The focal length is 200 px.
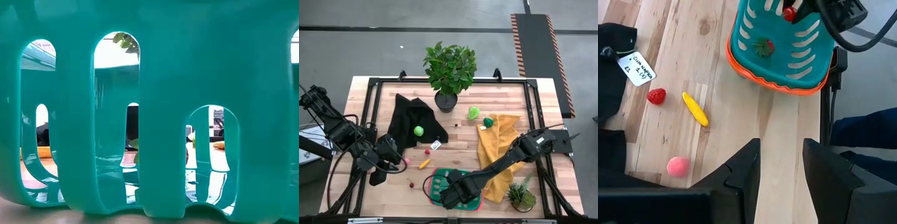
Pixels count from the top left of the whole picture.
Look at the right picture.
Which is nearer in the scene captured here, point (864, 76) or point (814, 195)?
point (814, 195)

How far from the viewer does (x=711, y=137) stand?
13.59 inches

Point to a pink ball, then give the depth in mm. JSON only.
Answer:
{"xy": [678, 166], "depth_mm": 306}

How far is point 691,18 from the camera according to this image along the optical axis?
385mm

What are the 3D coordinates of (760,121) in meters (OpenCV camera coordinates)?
(0.025, 0.017, 0.372)

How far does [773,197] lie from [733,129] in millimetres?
138

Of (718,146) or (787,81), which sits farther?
(718,146)

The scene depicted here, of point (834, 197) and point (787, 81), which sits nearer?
point (834, 197)

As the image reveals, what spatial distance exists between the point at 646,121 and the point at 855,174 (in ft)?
1.07

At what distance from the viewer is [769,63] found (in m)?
0.40

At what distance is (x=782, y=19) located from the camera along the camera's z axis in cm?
43.5

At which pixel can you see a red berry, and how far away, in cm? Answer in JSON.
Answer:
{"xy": [656, 96], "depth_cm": 32.3}

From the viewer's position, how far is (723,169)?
0.07m

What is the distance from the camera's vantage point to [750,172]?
7.0cm

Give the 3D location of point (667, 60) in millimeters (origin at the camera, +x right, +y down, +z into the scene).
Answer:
(-134, -87, 357)

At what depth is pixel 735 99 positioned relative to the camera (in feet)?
1.21

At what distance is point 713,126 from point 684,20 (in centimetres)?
20.4

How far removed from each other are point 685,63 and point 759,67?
0.14 metres

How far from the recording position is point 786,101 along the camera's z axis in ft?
1.29
